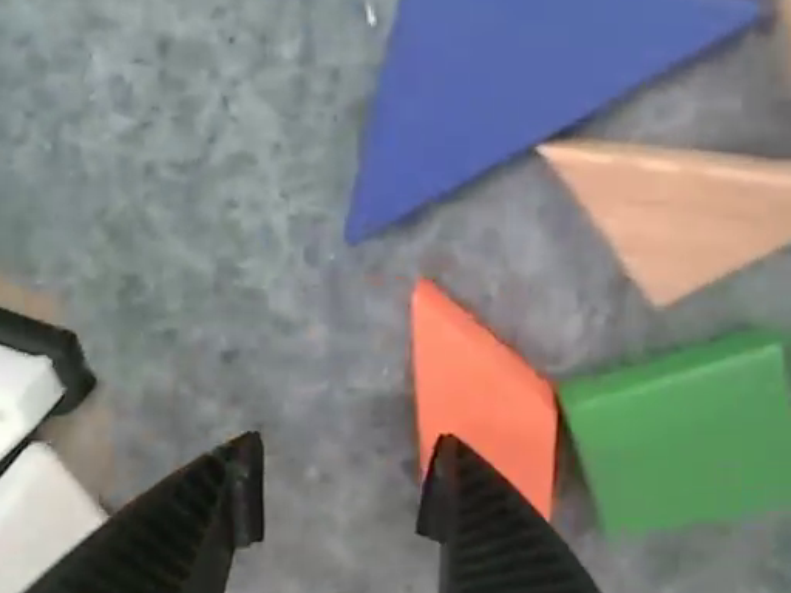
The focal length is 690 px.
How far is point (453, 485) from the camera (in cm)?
11.1
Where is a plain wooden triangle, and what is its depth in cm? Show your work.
Pixel: (668, 212)
Opposite edges: (653, 304), (667, 148)
Size in pixels = √((667 − 653)² + (304 − 148)²) = 157 px
Physical size ≈ 2.4 cm
Distance = focal length × physical size / size in pixels = 690 × 2.4 / 157 = 10.5 cm
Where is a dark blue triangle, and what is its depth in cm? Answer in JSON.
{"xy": [530, 65], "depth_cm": 9.6}
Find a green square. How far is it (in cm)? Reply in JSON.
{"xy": [677, 428], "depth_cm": 12.3}
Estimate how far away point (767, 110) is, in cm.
10.2
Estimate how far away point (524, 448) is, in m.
0.131
